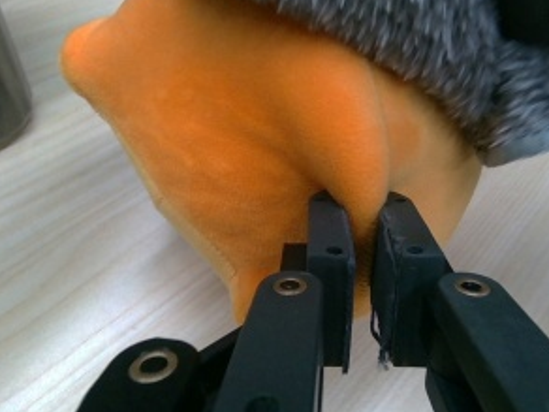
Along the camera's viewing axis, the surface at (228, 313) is 0.165 m out.
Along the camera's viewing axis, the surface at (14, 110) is 0.195 m out.
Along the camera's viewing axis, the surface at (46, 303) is 0.162 m out.
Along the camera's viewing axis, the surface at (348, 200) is 0.094 m out.
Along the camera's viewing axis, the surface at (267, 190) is 0.106 m out.
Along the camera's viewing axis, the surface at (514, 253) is 0.193 m out.
